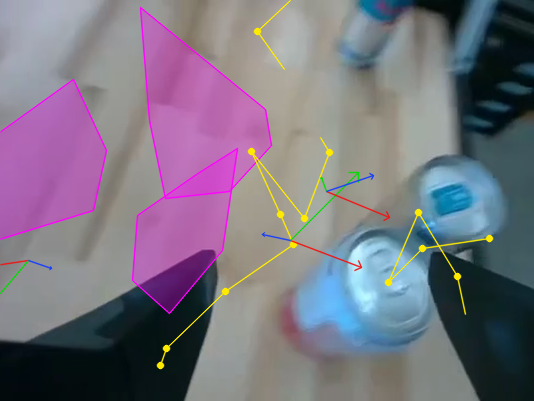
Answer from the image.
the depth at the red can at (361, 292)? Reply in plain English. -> About 174 mm from the camera.
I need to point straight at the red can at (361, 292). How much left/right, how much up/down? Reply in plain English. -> Adjust 23 mm to the right and 44 mm down.
